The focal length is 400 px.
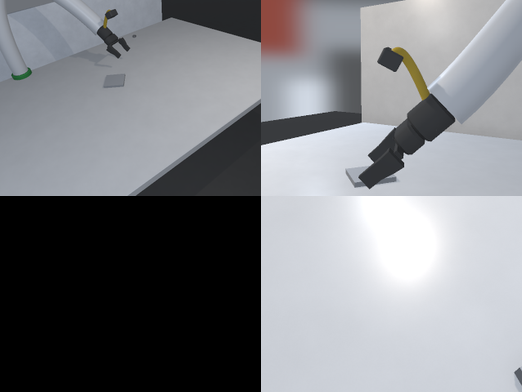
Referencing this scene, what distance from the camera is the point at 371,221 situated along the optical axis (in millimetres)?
266

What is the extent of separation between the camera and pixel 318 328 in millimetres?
228

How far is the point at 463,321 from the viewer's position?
23.6cm

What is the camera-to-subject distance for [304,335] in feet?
0.741

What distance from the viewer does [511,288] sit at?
24.9cm

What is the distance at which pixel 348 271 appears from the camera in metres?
0.247

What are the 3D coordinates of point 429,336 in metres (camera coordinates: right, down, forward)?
(0.022, 0.025, 0.230)

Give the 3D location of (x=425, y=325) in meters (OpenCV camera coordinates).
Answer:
(0.020, 0.018, 0.233)

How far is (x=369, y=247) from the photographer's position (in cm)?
25.6

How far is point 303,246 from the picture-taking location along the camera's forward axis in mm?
253

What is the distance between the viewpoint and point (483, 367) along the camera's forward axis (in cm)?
22.3

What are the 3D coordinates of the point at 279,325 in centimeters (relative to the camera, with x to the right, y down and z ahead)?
(-6.2, 1.8, 22.8)
